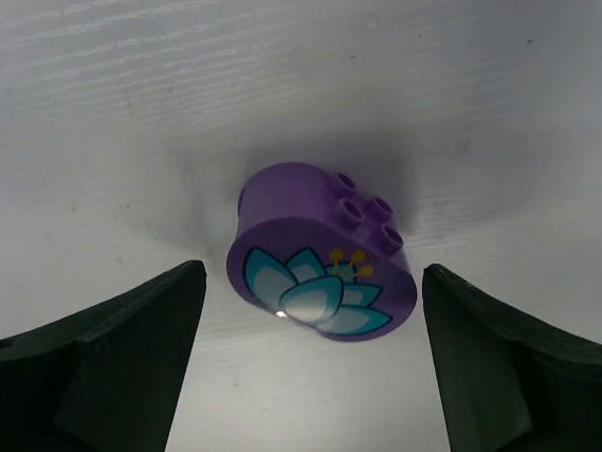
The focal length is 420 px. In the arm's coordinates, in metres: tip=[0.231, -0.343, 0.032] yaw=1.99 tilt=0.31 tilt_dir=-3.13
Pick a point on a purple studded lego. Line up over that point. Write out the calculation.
Purple studded lego: at (316, 258)
Where the gripper would land: (310, 270)
Gap right in the picture ≈ 0.000 m
Gap up in the picture ≈ 0.024 m
Picture right, in the arm's axes = (cos(yaw), sin(yaw)) = (cos(1.99), sin(1.99)) = (-0.407, 0.913)
Picture up, in the arm's axes = (-sin(yaw), cos(yaw)) = (-0.913, -0.407)
Move = gap right · picture right + gap up · picture up = 0.000 · (-0.407, 0.913) + 0.024 · (-0.913, -0.407) = (-0.022, -0.010) m
New position = tip + move = (0.231, -0.343) + (-0.022, -0.010) = (0.209, -0.353) m
Distance to move = √((-0.022)² + (-0.010)²) = 0.024 m
Lined up to begin with (within 0.02 m)? 0.024 ≥ 0.02, so no
